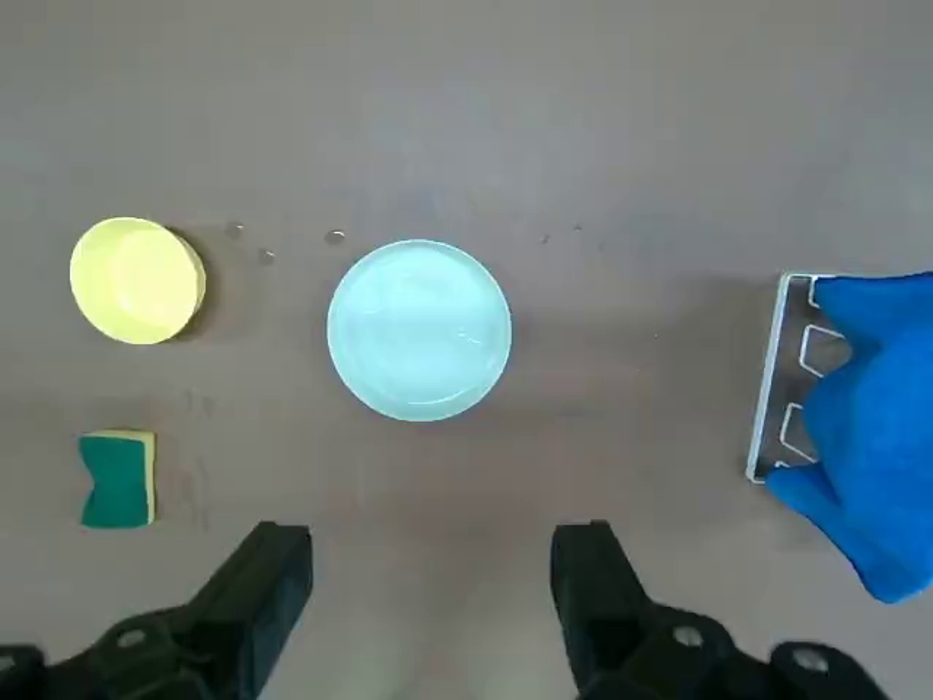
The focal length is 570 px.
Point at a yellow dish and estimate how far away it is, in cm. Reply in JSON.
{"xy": [137, 282], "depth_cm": 56.3}
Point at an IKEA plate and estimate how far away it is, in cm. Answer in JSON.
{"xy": [417, 330], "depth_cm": 58.0}
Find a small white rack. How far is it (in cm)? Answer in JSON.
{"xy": [780, 378], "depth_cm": 59.8}
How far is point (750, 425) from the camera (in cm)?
61.0
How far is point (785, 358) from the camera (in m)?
0.593
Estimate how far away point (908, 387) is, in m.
0.436
